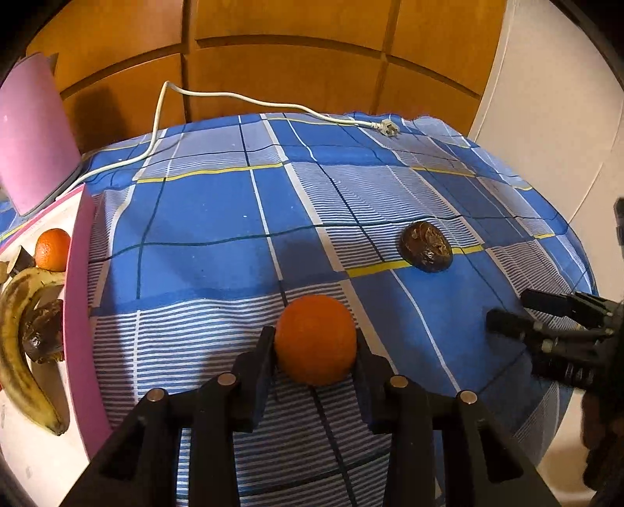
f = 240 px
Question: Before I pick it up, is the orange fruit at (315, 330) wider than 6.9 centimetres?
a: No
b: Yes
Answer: a

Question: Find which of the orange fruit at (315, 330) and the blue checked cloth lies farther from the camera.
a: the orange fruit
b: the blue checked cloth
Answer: b

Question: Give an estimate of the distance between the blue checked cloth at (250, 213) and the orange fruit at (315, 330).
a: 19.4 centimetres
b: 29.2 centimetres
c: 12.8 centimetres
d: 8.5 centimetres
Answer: c

